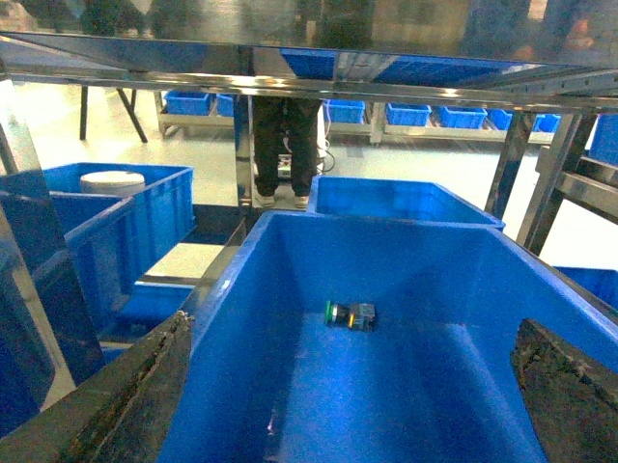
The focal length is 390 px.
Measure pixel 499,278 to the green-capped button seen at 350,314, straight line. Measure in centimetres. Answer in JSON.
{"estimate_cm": 22.2}
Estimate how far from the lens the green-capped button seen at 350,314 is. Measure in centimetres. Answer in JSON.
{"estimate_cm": 60.3}
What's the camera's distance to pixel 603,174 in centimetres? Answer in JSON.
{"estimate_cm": 84.3}
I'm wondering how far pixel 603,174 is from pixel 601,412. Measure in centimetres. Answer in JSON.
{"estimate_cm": 97.8}
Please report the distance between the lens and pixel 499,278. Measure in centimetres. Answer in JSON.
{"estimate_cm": 51.6}
